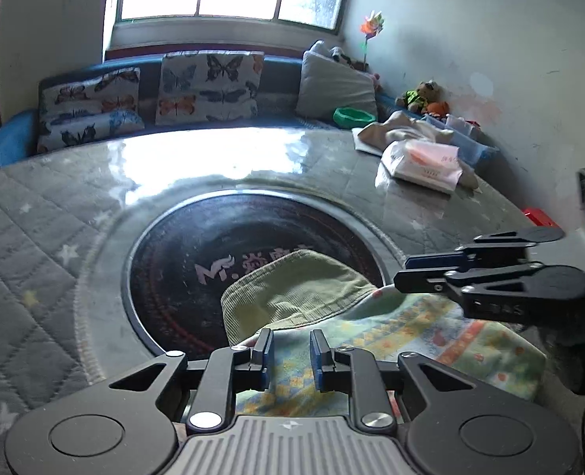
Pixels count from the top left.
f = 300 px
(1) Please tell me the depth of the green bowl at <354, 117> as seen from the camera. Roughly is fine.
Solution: I'd say 192 centimeters.
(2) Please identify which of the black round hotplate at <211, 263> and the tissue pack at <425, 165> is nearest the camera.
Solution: The black round hotplate.
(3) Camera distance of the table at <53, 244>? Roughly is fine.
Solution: Depth: 24 centimeters.
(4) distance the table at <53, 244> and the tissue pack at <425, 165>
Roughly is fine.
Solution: Looks like 55 centimeters.
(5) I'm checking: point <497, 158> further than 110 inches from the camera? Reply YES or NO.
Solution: NO
